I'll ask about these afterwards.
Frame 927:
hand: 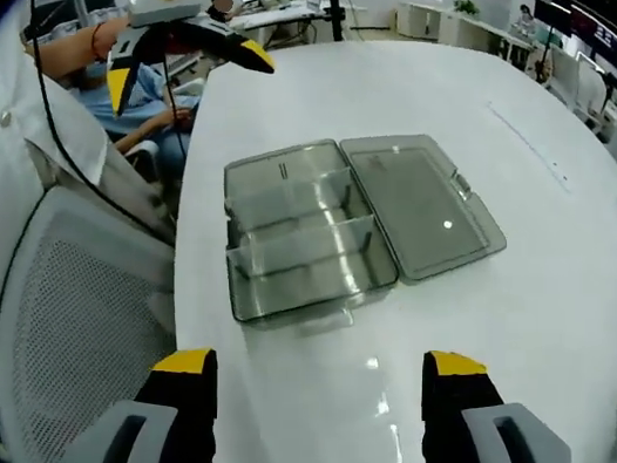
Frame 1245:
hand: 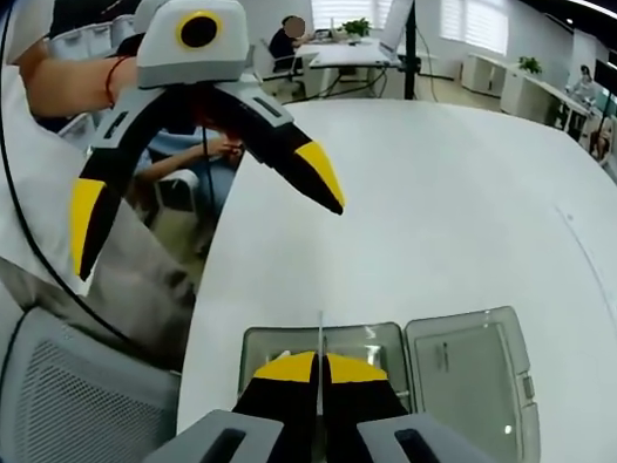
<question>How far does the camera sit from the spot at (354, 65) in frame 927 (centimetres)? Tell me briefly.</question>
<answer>About 48.7 centimeters from the camera.</answer>
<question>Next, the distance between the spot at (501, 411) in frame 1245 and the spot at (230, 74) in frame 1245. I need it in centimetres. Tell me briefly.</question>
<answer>Straight line: 33.2 centimeters.</answer>
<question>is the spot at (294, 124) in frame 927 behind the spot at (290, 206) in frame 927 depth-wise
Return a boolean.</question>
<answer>true</answer>
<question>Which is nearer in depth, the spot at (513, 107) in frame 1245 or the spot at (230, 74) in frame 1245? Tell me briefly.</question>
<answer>It looks like the spot at (230, 74) in frame 1245 is nearer.</answer>
